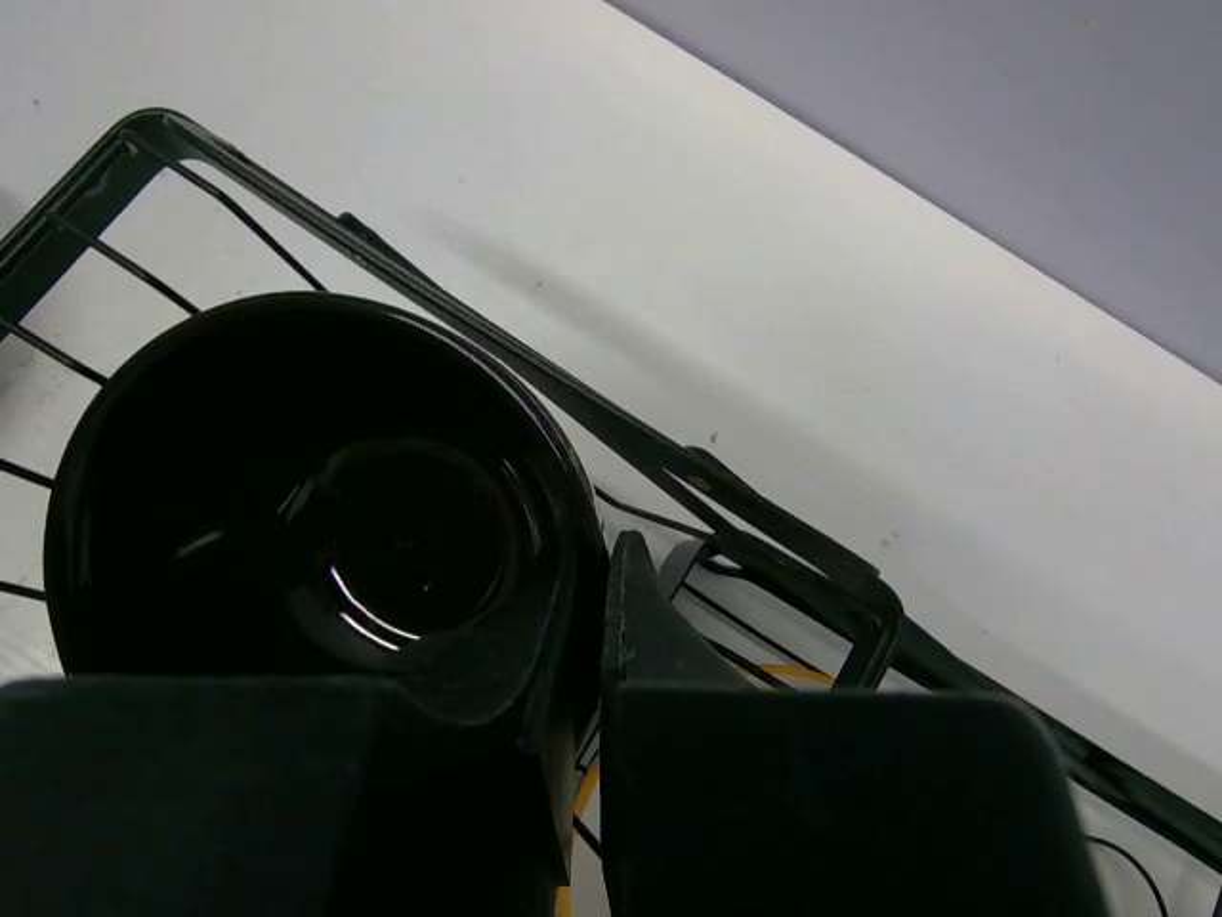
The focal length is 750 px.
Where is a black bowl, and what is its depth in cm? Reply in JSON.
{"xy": [312, 486], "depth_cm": 16.5}
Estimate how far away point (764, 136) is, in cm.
32.0
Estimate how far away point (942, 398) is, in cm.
31.3
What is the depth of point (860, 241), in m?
0.32
